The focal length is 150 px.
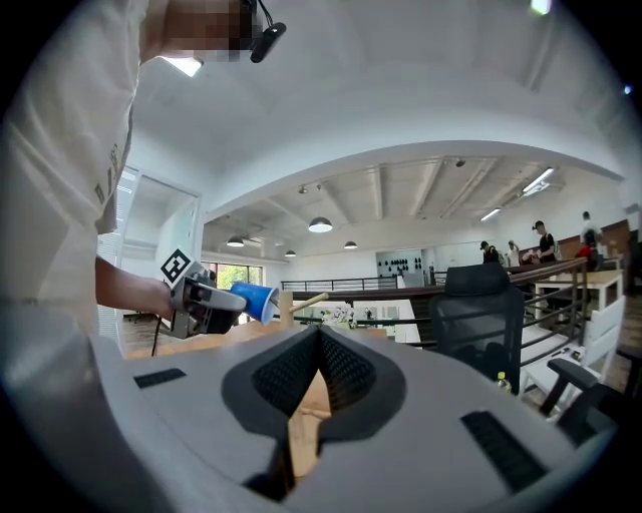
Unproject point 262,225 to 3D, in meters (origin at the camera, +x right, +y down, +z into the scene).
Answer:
(-2.365, -1.200, 5.645)

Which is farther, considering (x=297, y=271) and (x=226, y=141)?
(x=297, y=271)

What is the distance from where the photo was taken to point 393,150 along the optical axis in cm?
114.2

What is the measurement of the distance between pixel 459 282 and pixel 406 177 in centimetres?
395.9

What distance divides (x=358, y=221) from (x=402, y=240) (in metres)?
2.059

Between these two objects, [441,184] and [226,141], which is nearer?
[226,141]

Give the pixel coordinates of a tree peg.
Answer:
(308,304)

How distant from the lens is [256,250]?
6.034 metres

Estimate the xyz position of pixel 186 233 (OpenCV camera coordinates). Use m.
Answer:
(-2.098, -0.345, 1.840)

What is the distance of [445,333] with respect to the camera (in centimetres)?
59.6

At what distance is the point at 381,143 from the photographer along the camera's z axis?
1139mm

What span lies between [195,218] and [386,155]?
2.686 m

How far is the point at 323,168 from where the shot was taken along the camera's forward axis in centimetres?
141.7

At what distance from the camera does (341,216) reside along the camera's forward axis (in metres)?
5.771

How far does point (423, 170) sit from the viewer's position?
10.165 feet

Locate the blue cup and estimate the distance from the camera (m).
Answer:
[252,299], 0.244 m

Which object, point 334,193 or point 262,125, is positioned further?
point 334,193

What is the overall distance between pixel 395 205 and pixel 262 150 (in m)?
4.896

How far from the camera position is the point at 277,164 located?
159.2cm
